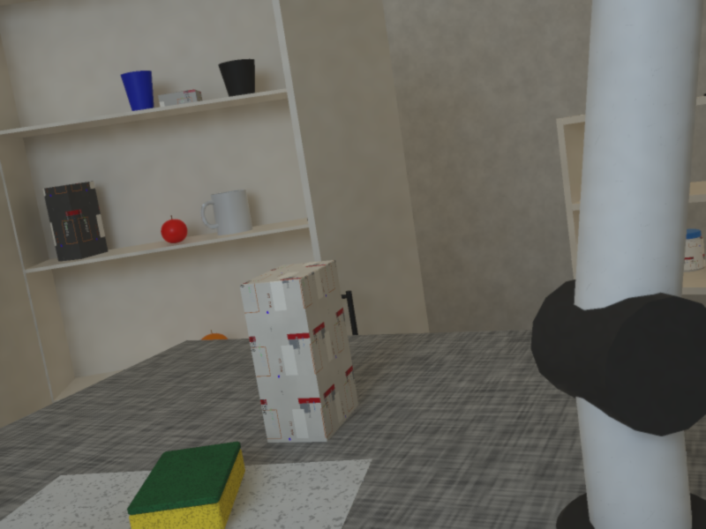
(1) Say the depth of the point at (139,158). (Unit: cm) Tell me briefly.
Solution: Roughly 184.4 cm.
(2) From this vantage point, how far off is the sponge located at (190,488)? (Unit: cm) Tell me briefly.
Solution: Around 60.5 cm.
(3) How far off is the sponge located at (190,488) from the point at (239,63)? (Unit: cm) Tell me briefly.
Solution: About 124.8 cm.
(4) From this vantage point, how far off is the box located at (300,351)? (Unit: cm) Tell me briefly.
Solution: Maybe 72.9 cm.
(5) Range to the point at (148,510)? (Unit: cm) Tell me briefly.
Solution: I'd estimate 58.5 cm.
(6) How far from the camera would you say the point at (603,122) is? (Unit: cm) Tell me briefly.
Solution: It's roughly 40.8 cm from the lens.
